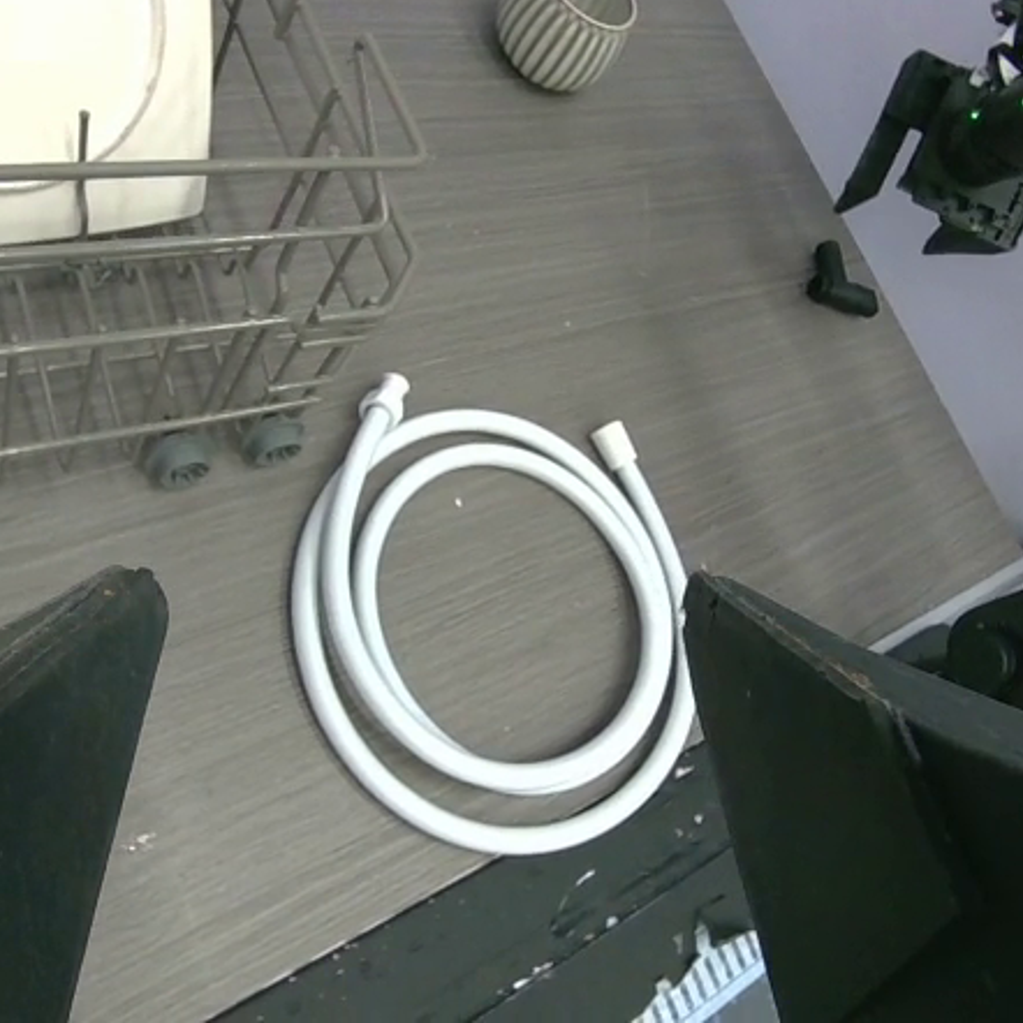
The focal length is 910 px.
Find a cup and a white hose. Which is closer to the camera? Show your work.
Cup: at (565, 17), depth: about 65.5 cm
White hose: at (334, 584), depth: about 46.9 cm
Compare the depths: 46.9 < 65.5
Closer to the camera: white hose
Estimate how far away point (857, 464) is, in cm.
72.5
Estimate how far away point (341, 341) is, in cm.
39.5
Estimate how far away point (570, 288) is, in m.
0.654
